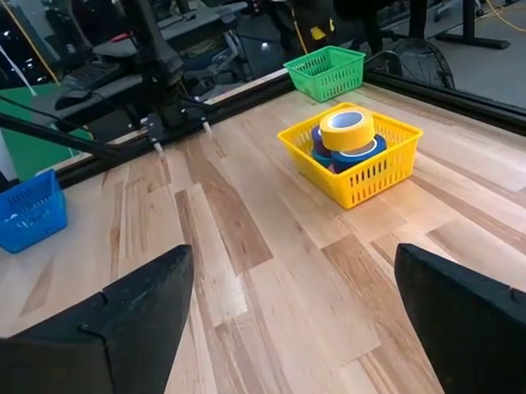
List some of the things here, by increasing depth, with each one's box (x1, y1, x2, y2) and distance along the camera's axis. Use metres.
yellow plastic basket: [278, 103, 422, 209], 0.374 m
yellow tape roll: [320, 108, 376, 151], 0.382 m
blue tape roll: [332, 136, 387, 173], 0.386 m
blue tape roll: [311, 126, 332, 158], 0.440 m
green plastic basket: [284, 46, 365, 102], 0.635 m

